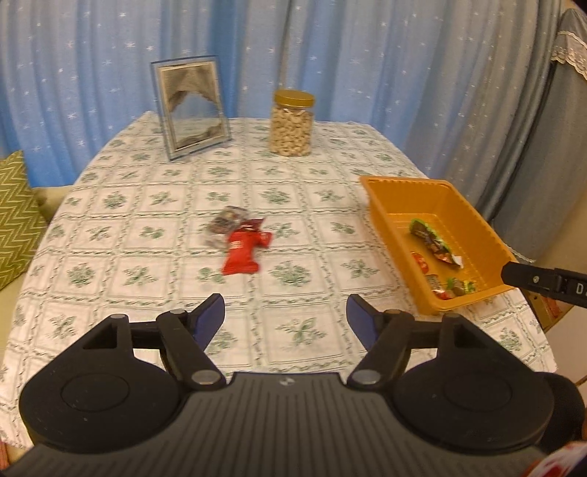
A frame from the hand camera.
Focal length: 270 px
Depth comparison between the greyish packet at (226, 222) and the orange tray at (389, 200): which is farther?
Answer:
orange tray
Depth comparison between the red snack packet at (244, 253) and pixel (429, 177): which is farther?
Answer:
pixel (429, 177)
Depth comparison between pixel (191, 199) and pixel (189, 15): which is farther?
Answer:
pixel (189, 15)
Depth comparison between pixel (489, 101) and pixel (298, 128): which is farther?
Answer:
pixel (489, 101)
Depth comparison between pixel (141, 114) and pixel (408, 166): which is farther?
Answer:
pixel (141, 114)
The orange tray at (389, 200) from the red snack packet at (244, 253), distance in cm? Just the number.
Answer:
28.2
